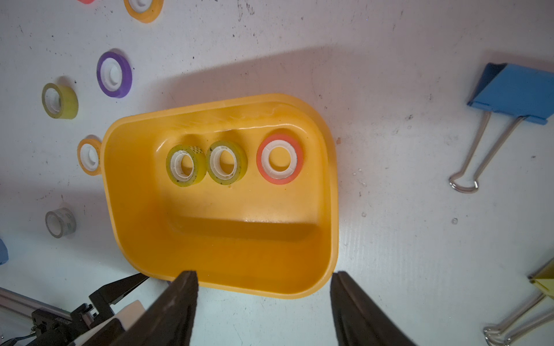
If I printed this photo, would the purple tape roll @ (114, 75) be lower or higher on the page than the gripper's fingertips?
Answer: higher
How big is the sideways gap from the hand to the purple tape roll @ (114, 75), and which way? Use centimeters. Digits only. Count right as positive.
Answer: -21.7
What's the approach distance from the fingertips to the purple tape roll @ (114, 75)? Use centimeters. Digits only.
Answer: 23.0
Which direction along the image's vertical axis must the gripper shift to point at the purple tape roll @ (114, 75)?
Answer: up
